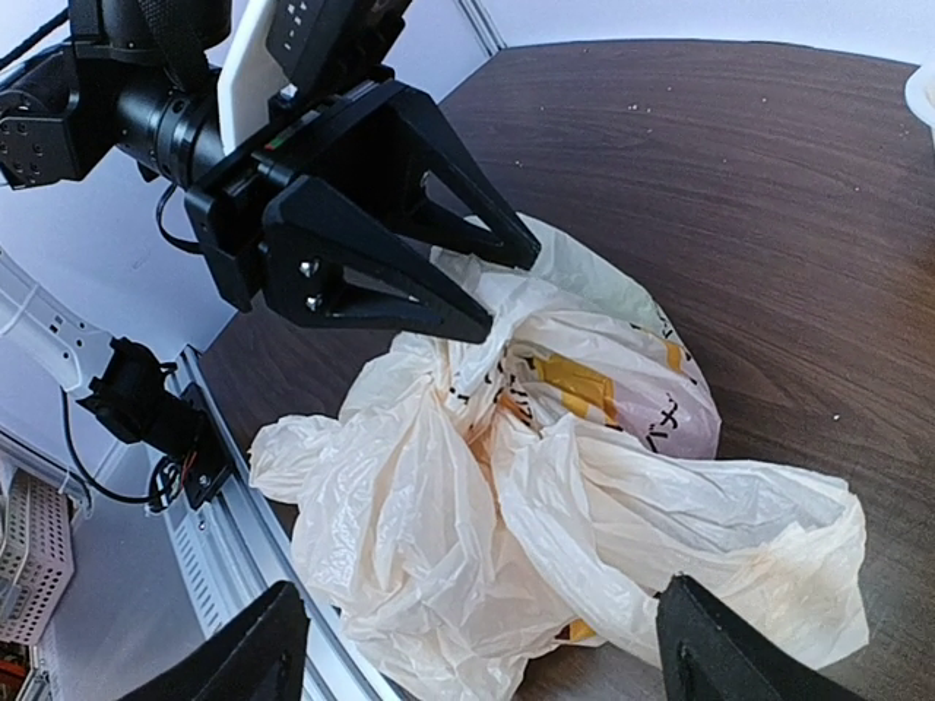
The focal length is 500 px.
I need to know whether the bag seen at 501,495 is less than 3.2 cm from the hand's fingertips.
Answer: No.
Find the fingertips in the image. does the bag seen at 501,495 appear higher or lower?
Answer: Higher.
